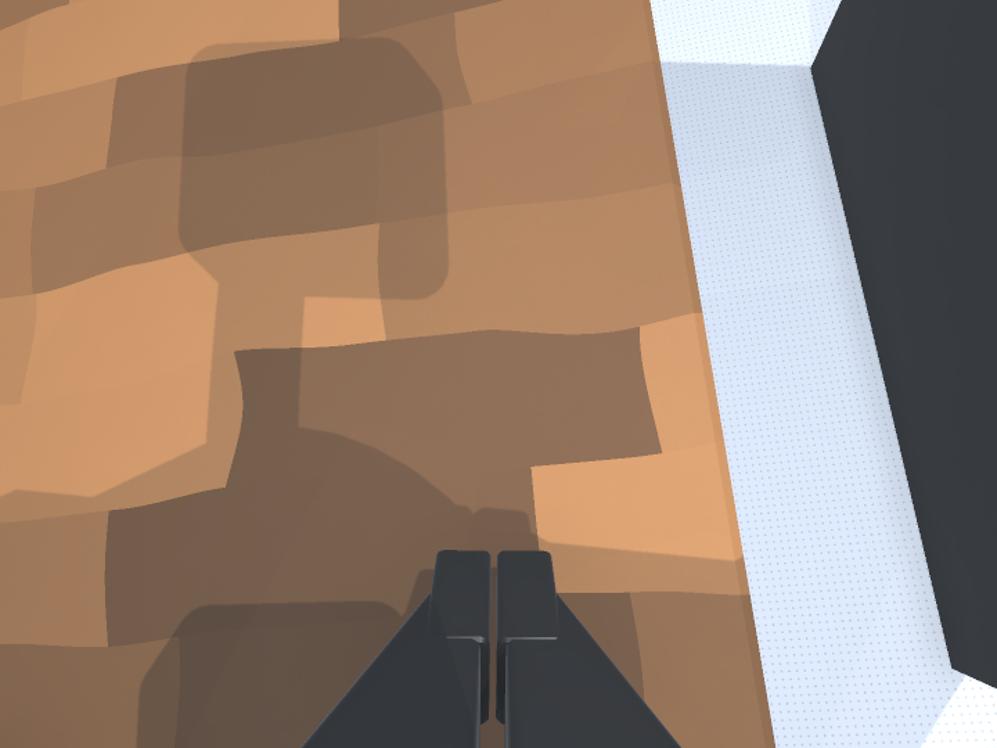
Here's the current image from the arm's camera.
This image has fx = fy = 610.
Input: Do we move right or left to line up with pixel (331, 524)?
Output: left
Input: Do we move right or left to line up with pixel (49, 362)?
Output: left
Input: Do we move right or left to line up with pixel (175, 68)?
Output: left
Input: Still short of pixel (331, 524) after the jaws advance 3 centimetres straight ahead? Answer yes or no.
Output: no
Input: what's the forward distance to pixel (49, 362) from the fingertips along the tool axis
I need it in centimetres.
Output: 5.0 centimetres
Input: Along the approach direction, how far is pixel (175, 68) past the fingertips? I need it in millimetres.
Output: 89 millimetres
